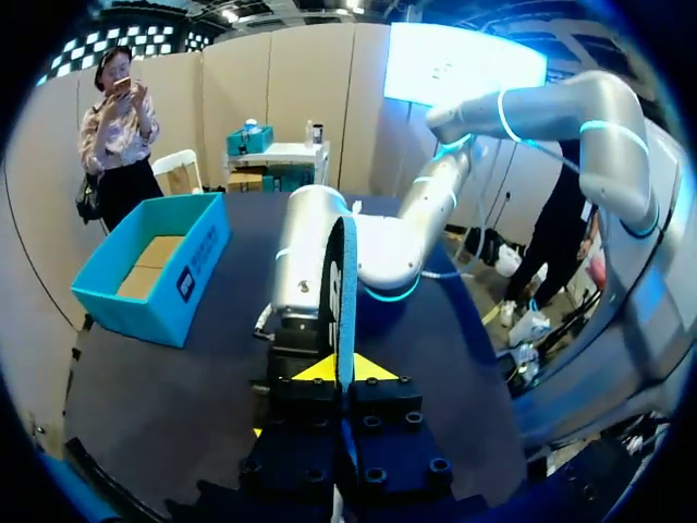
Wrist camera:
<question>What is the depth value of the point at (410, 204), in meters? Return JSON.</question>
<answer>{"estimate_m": 0.399}</answer>
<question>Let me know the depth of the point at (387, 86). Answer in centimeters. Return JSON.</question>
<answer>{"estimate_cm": 122.6}</answer>
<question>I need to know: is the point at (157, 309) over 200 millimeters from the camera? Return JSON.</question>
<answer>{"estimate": true}</answer>
